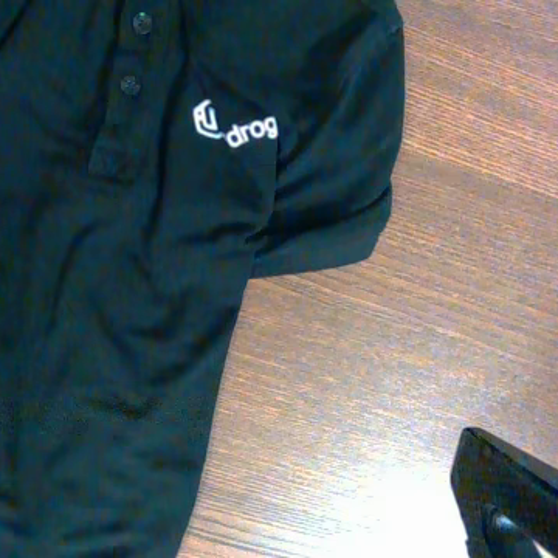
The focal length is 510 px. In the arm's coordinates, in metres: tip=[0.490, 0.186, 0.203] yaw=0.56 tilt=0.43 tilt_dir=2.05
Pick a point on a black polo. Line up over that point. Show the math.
Black polo: at (107, 155)
Going straight down, the gripper lands at: (197, 327)
Offset right in the picture ≈ -0.051 m
Offset up in the picture ≈ 0.097 m
Picture right, in the arm's axes = (cos(yaw), sin(yaw)) = (cos(0.56), sin(0.56)) = (0.847, 0.531)
Picture up, in the arm's axes = (-sin(yaw), cos(yaw)) = (-0.531, 0.847)
Move = offset right × picture right + offset up × picture up = -0.051 × (0.847, 0.531) + 0.097 × (-0.531, 0.847) = (-0.095, 0.055) m
New position = tip + move = (0.490, 0.186) + (-0.095, 0.055) = (0.395, 0.241) m
Distance to move = √((-0.095)² + 0.055²) = 0.110 m
Lined up before the move (within 0.02 m)? 0.110 ≥ 0.02, so no
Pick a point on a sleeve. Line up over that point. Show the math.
Sleeve: at (330, 214)
Going straight down, the gripper lands at: (197, 327)
Offset right in the picture ≈ 0.077 m
Offset up in the picture ≈ 0.066 m
Picture right, in the arm's axes = (cos(yaw), sin(yaw)) = (cos(0.56), sin(0.56)) = (0.847, 0.531)
Picture up, in the arm's axes = (-sin(yaw), cos(yaw)) = (-0.531, 0.847)
Move = offset right × picture right + offset up × picture up = 0.077 × (0.847, 0.531) + 0.066 × (-0.531, 0.847) = (0.030, 0.097) m
New position = tip + move = (0.490, 0.186) + (0.030, 0.097) = (0.520, 0.283) m
Distance to move = √(0.030² + 0.097²) = 0.102 m
Lined up before the move (within 0.02 m)? 0.102 ≥ 0.02, so no
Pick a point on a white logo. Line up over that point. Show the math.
White logo: at (262, 129)
Going straight down, the gripper lands at: (197, 327)
Offset right in the picture ≈ 0.035 m
Offset up in the picture ≈ 0.113 m
Picture right, in the arm's axes = (cos(yaw), sin(yaw)) = (cos(0.56), sin(0.56)) = (0.847, 0.531)
Picture up, in the arm's axes = (-sin(yaw), cos(yaw)) = (-0.531, 0.847)
Move = offset right × picture right + offset up × picture up = 0.035 × (0.847, 0.531) + 0.113 × (-0.531, 0.847) = (-0.030, 0.114) m
New position = tip + move = (0.490, 0.186) + (-0.030, 0.114) = (0.460, 0.300) m
Distance to move = √((-0.030)² + 0.114²) = 0.118 m
Lined up before the move (within 0.02 m)? 0.118 ≥ 0.02, so no
